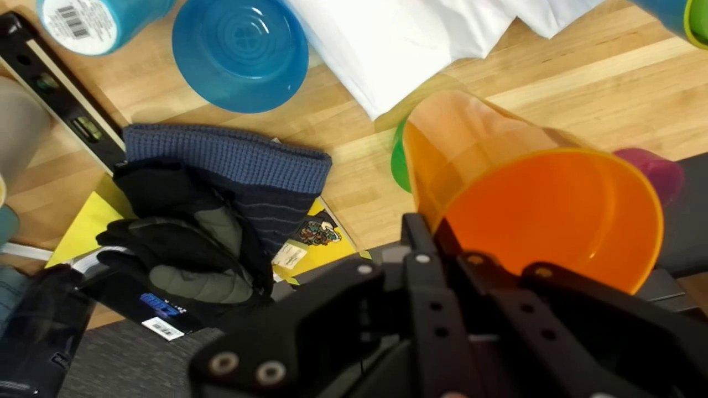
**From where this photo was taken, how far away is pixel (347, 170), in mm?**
Approximately 517 mm.

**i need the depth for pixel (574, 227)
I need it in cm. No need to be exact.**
Approximately 20 cm.

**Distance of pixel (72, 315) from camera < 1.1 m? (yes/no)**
Yes.

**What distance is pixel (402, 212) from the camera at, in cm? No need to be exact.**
Approximately 58 cm.

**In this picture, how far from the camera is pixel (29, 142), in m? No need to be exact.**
Approximately 0.39 m.

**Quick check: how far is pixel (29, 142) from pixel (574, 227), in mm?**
Approximately 471 mm.

